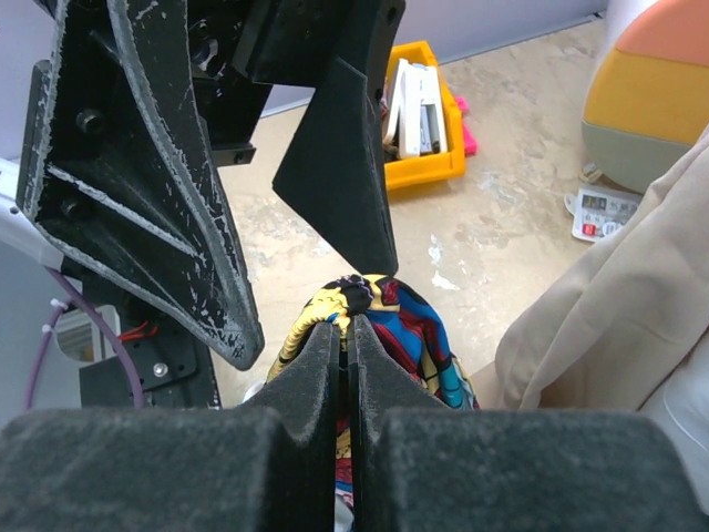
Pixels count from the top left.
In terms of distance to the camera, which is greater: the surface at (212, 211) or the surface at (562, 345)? the surface at (562, 345)
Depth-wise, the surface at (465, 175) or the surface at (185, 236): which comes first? the surface at (185, 236)
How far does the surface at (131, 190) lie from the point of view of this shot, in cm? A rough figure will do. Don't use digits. fourteen centimetres
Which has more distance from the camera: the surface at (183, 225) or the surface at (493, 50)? the surface at (493, 50)
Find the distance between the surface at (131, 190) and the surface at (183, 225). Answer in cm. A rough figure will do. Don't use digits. two centimetres
